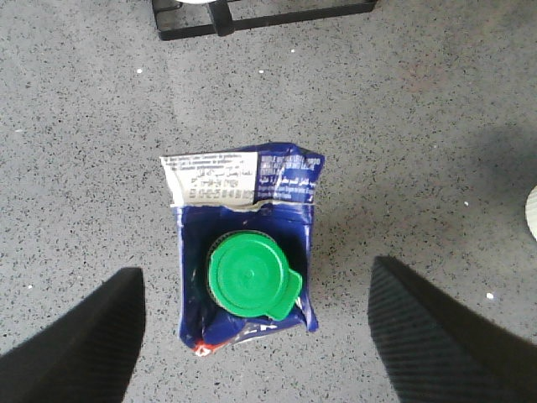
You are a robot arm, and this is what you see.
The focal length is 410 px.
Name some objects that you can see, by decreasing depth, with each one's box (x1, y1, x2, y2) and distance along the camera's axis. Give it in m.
1. black metal rack: [152, 0, 377, 40], 0.410 m
2. dark blue packet: [161, 143, 324, 356], 0.177 m
3. green plastic cap: [208, 231, 302, 321], 0.160 m

